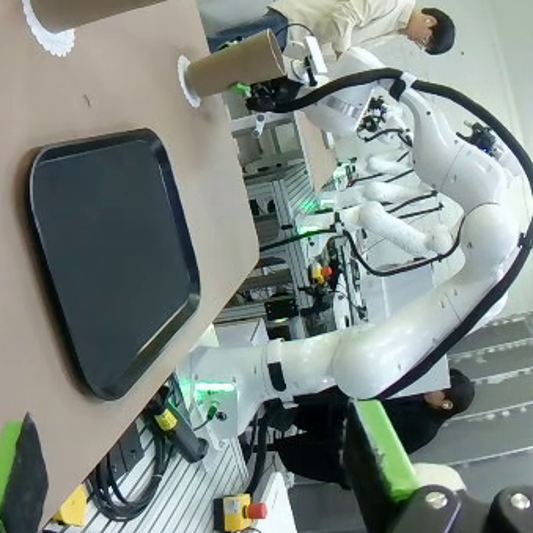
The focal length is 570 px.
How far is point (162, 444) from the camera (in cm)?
92.9
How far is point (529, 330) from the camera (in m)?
4.983
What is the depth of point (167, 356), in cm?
70.1
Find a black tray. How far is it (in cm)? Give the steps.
Location: (107, 216)
Endpoints: (85, 140), (147, 366)
Size in the image = √((147 − 85)² + (366 − 140)²) = 234 px
Physical size ≈ 26.3 cm
Depth = focal length × physical size ÷ size in the image = 570 × 26.3 ÷ 234 = 64.1 cm
